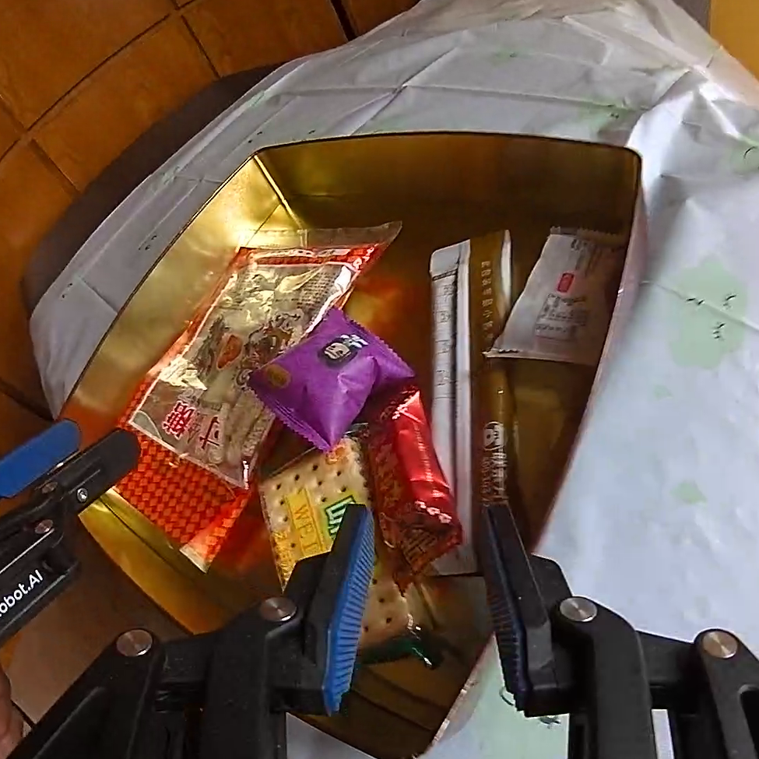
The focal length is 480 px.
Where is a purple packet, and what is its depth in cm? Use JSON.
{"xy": [318, 385], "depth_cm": 19.5}
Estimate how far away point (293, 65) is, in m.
0.565
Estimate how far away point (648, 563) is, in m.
0.162
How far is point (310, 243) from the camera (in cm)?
29.7
